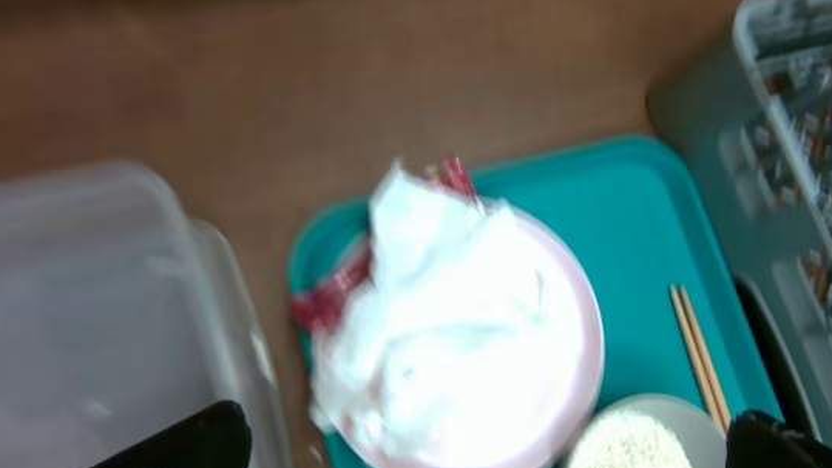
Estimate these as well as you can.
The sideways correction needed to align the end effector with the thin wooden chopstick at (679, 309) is 14 centimeters to the right.
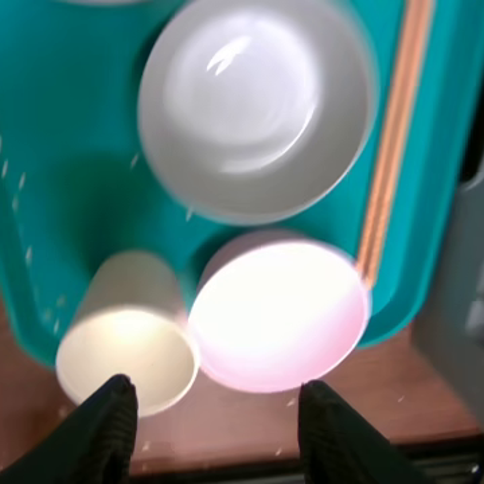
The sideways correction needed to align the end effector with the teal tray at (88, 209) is 8 centimeters to the left.
